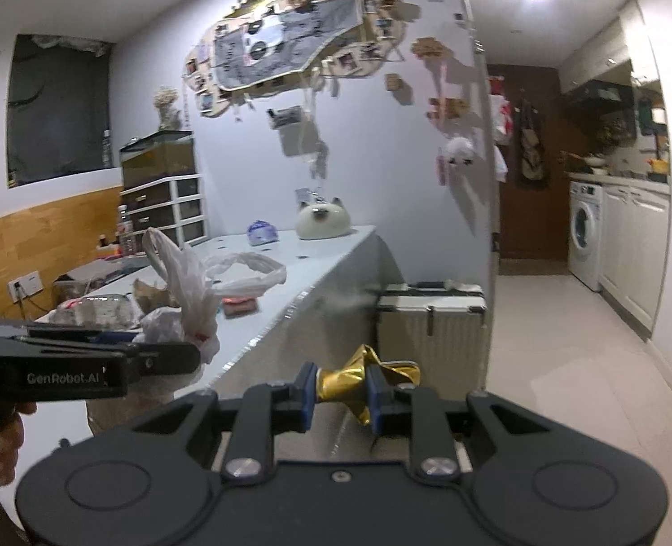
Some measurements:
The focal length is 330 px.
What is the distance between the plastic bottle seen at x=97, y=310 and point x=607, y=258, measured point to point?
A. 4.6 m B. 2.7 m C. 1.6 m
B. 2.7 m
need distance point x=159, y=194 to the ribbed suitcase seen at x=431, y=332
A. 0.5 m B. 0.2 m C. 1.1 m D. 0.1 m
C. 1.1 m
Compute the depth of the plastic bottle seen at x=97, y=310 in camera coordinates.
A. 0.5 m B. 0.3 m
A. 0.5 m
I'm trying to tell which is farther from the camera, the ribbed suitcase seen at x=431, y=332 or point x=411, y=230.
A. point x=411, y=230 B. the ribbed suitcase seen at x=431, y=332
A. point x=411, y=230
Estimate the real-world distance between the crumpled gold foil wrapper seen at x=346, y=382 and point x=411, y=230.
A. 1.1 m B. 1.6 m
A. 1.1 m
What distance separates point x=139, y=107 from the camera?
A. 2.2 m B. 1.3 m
B. 1.3 m
